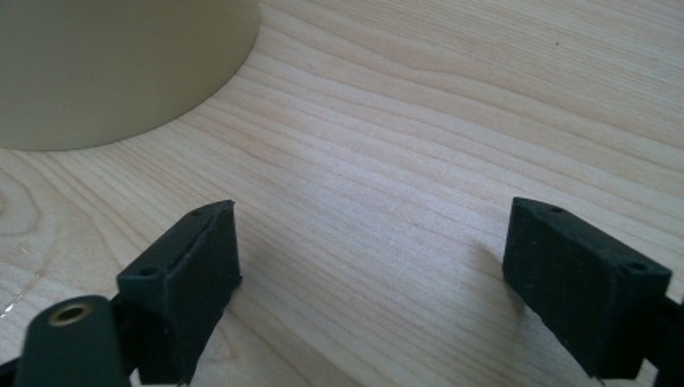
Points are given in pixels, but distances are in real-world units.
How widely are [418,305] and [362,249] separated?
2.3cm

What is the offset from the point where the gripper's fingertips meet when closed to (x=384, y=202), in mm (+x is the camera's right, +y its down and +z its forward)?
(5, -6, 2)

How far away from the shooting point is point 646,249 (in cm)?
10.7

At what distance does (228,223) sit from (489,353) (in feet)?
0.25

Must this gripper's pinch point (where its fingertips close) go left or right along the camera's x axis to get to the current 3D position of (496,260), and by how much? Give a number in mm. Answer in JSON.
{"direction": "right", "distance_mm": 38}

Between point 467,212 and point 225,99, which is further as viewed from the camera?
point 225,99

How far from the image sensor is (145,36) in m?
0.10

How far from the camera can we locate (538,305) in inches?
3.08

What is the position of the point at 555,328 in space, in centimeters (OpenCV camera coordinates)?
(4.5, 2.8, 7.3)

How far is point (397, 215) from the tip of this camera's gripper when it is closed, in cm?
0.9

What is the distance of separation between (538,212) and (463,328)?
0.04m

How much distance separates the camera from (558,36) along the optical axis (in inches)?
6.11

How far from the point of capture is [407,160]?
0.12 meters

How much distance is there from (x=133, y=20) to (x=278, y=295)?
0.294 ft

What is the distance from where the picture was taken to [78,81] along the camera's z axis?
4.07 inches

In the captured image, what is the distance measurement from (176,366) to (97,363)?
0.059ft

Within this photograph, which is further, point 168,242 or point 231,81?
point 231,81

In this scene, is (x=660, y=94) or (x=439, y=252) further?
(x=660, y=94)

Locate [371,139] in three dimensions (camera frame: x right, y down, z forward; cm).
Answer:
(1.1, -2.0, 12.7)

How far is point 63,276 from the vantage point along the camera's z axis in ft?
0.34

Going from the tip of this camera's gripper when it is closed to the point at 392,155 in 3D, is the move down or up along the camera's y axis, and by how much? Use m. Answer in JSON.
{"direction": "up", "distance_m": 0.022}

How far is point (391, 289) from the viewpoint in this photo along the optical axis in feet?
0.33

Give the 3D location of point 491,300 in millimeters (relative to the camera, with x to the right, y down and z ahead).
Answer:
(43, 30, 100)

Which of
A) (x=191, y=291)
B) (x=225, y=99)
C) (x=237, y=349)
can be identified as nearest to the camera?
(x=191, y=291)

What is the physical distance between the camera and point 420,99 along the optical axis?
0.448ft

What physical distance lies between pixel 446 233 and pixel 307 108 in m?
0.07

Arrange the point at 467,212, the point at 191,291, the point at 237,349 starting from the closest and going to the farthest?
the point at 191,291, the point at 237,349, the point at 467,212
